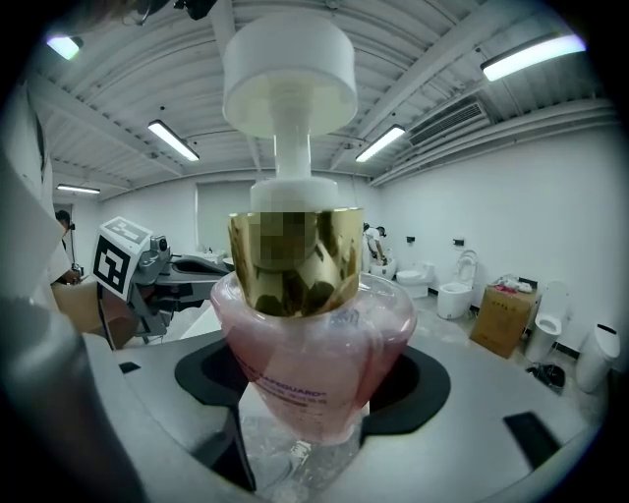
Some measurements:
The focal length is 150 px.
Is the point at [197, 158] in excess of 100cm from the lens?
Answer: Yes
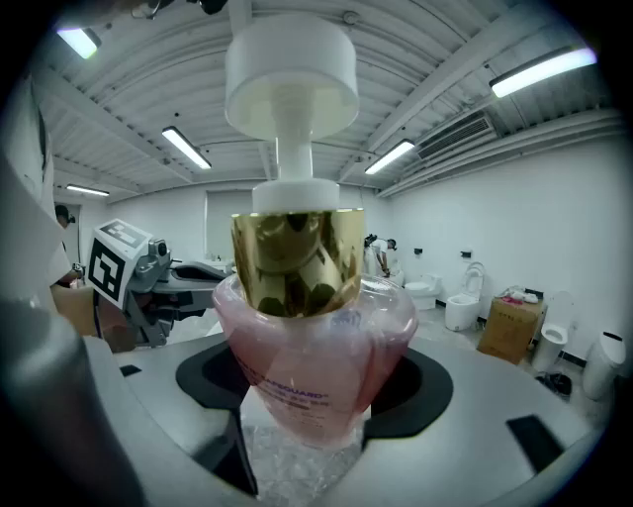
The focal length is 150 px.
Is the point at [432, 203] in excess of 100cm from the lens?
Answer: Yes
